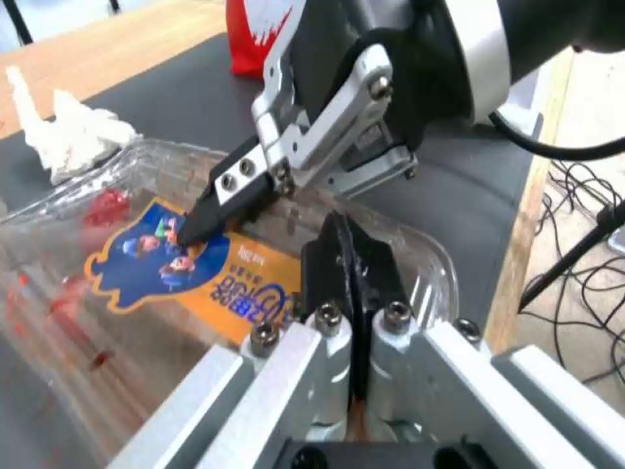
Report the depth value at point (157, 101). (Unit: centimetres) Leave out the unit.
33

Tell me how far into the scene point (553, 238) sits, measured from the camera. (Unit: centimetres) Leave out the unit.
126

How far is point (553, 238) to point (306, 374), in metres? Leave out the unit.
1.52

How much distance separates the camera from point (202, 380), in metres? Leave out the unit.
0.07

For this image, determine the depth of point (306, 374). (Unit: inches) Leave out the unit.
3

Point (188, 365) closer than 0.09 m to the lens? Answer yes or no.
No.

